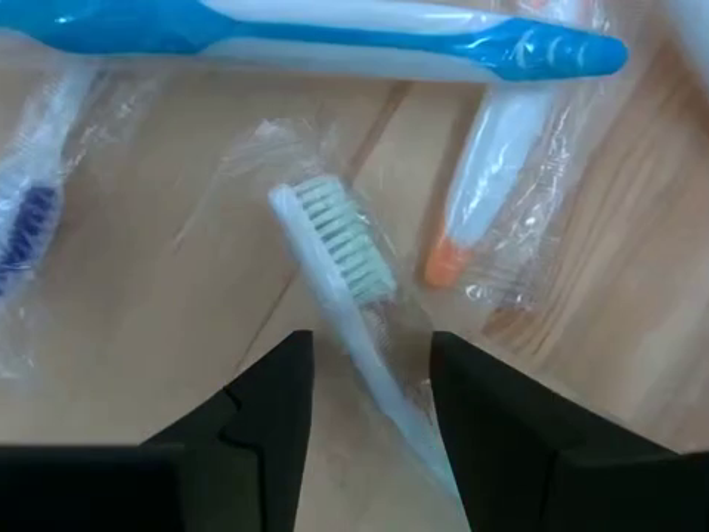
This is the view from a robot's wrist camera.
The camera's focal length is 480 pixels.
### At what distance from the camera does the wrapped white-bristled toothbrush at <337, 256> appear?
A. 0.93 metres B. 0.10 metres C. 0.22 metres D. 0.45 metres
B

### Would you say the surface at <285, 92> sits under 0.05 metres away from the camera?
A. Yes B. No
B

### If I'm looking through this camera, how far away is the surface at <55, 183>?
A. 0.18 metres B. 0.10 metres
B

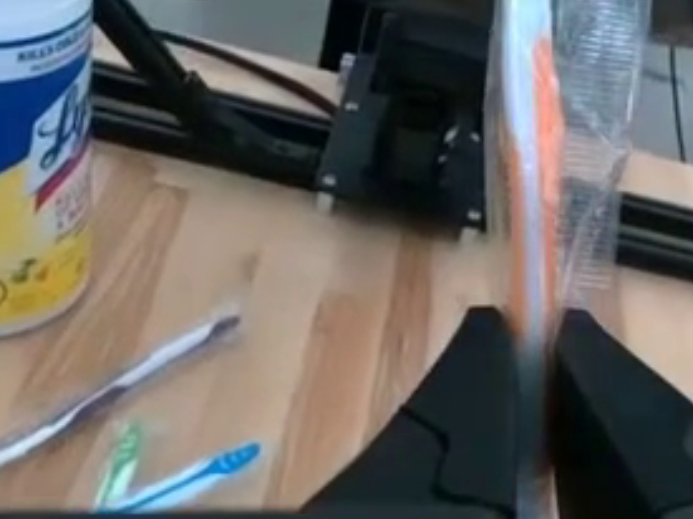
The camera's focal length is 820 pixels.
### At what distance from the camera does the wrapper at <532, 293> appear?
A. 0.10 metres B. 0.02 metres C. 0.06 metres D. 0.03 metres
A

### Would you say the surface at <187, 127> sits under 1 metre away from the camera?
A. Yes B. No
A

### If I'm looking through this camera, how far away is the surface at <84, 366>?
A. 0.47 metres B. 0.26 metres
A

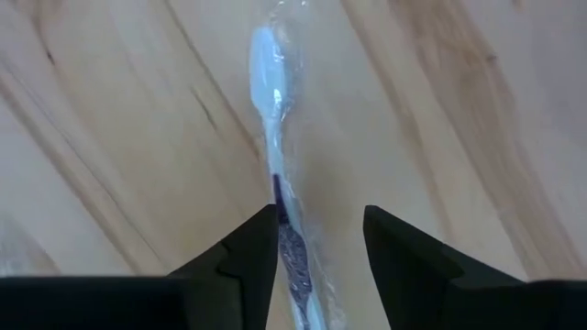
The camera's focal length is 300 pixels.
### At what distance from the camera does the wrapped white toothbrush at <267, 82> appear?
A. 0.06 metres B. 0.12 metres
B

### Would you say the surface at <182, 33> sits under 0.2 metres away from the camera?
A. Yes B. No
A

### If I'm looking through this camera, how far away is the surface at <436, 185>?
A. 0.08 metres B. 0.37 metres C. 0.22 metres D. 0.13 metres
D

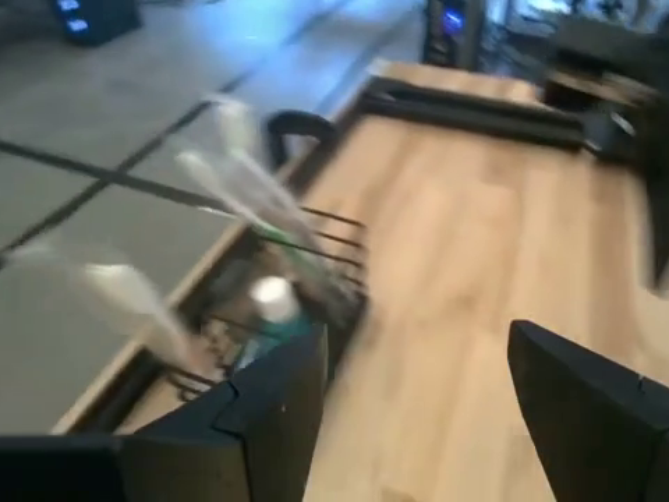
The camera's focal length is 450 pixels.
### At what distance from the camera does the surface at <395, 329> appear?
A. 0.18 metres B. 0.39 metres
B

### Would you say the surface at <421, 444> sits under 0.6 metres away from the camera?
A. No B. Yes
B

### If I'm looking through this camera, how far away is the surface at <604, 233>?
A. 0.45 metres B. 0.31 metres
A

